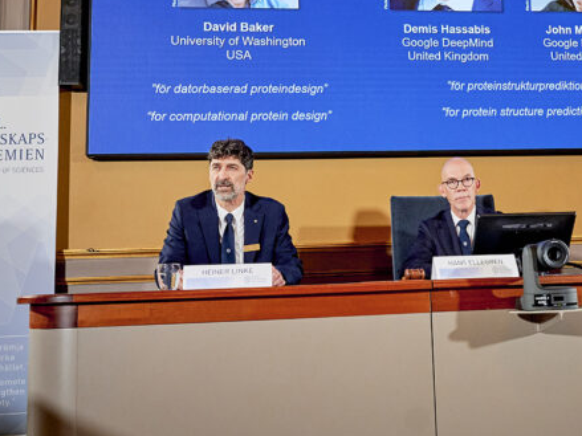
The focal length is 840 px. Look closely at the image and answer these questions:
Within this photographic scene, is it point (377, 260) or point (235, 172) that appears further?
point (377, 260)

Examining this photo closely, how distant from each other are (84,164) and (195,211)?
1155 millimetres

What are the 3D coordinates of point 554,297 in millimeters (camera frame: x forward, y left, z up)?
(2575, -823, -250)

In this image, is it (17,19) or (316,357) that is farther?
(17,19)

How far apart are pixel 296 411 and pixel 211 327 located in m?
0.36

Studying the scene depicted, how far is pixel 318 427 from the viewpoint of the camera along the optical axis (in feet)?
8.55

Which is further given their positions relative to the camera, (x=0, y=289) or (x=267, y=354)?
(x=0, y=289)

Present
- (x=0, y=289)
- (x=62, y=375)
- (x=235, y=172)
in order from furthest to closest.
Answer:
(x=0, y=289) > (x=235, y=172) > (x=62, y=375)

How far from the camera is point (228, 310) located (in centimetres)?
264

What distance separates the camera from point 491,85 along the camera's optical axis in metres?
4.53

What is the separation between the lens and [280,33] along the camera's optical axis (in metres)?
4.50

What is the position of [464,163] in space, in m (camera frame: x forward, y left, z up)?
(3.58, -0.76, 0.23)

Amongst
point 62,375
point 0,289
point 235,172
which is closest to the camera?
point 62,375

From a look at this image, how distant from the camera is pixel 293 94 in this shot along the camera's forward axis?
449 cm

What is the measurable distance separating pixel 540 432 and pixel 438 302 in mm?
511

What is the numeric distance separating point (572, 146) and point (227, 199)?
207 centimetres

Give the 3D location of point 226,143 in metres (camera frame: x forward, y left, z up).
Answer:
(3.55, 0.27, 0.31)

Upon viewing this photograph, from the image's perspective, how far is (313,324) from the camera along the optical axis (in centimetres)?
264

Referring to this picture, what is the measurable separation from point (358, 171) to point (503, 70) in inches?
38.9

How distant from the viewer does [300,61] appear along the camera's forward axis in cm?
450

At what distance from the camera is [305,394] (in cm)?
261

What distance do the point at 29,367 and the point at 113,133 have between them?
6.68 feet

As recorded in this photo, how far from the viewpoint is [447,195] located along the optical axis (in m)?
3.60
